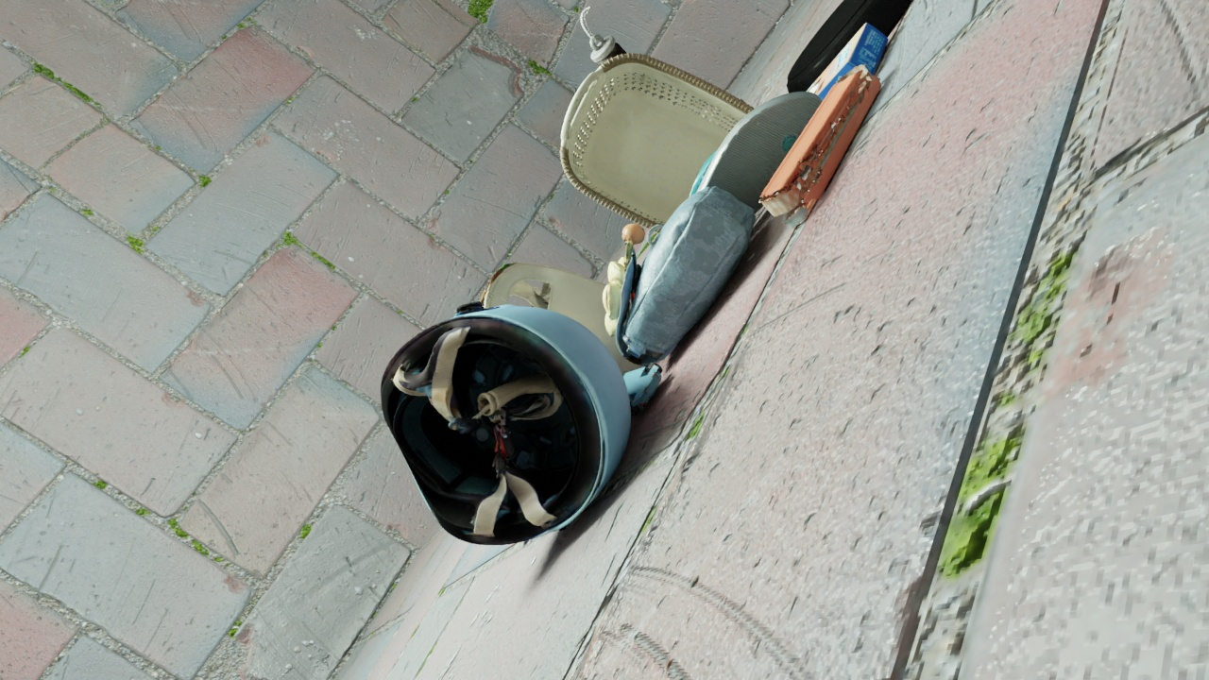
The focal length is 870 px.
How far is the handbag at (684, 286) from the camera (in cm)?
88.6
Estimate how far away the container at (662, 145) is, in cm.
106.7
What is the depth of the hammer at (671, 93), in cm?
118.5
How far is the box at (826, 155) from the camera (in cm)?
78.0
